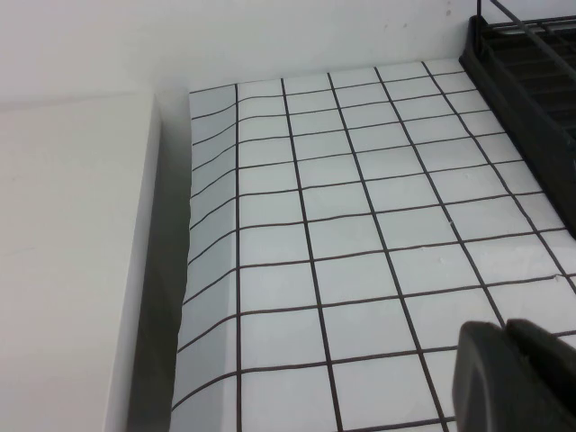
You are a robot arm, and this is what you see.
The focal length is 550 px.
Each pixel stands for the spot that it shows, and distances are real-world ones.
**How far from the point at (476,146) is the point at (481,130)?**
2.3 cm.

**In three-dimensional space, how far apart are the point at (220,19) and the point at (54,393)?**
32.8 cm.

**If I'm looking through this camera, how far away is the point at (481,130)?**
41.8 cm.

**depth from camera for the point at (476,146)**
40.2 cm.

**The point at (54,393) closer than the point at (504,226)?**
Yes.

**Camera distance of the point at (193,303)?**
31.5 cm.

**For the log: distance between the point at (504,226) and the point at (124,388)?**
23.6 cm.

